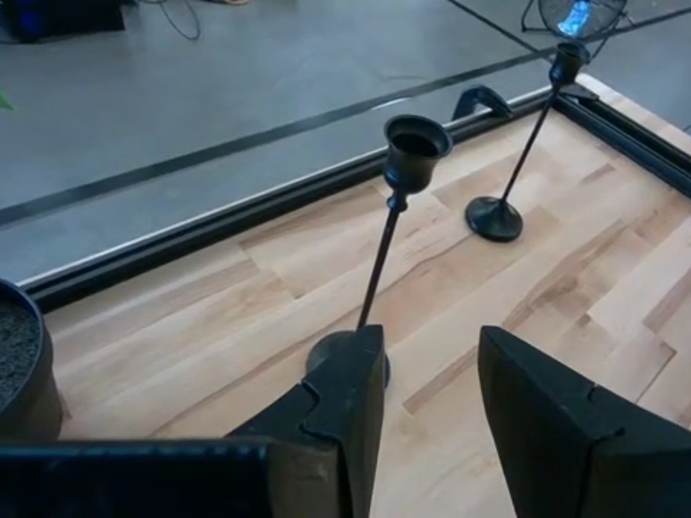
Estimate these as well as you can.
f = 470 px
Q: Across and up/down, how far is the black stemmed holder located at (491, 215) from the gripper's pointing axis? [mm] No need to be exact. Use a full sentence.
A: The gripper should go 103 mm to the right and 70 mm down.
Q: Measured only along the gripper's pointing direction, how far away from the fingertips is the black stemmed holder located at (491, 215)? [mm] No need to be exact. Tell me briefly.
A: 424 mm along the approach axis.
